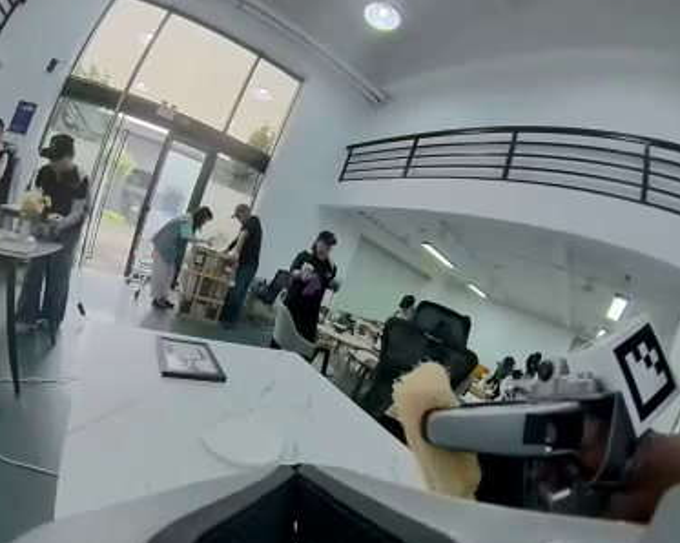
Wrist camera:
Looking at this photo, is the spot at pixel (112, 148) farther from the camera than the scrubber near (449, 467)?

yes

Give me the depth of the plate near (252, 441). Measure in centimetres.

Somewhere near 39.9 cm.

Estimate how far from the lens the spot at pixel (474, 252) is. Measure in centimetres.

About 522.7 cm from the camera.

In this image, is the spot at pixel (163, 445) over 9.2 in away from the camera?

yes

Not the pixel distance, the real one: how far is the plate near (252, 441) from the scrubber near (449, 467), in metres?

Roughly 0.371 m.

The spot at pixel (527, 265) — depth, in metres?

Around 4.379 m.

